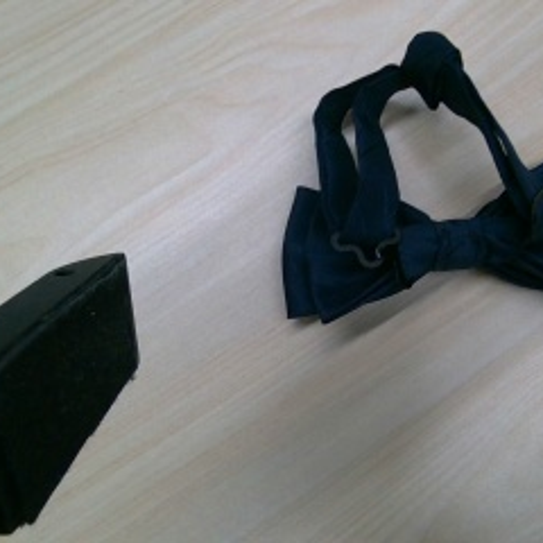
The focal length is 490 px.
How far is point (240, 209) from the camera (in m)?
0.185
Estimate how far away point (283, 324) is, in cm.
17.6
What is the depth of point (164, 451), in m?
0.169
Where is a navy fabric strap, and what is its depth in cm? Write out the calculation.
Location: (367, 243)
Edges: (435, 34), (453, 268)
Span in pixels = √((453 - 435)² + (268 - 34)²) = 235 px
True span ≈ 7.8 cm
Distance = focal length · true span / span in pixels = 490 · 7.8 / 235 = 16.3 cm
